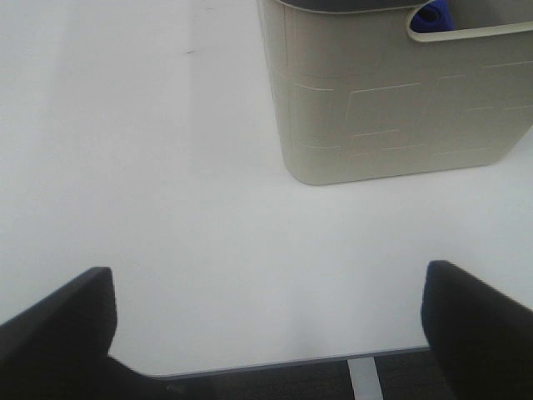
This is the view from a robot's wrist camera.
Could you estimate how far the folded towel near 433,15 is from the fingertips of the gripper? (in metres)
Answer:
0.369 metres
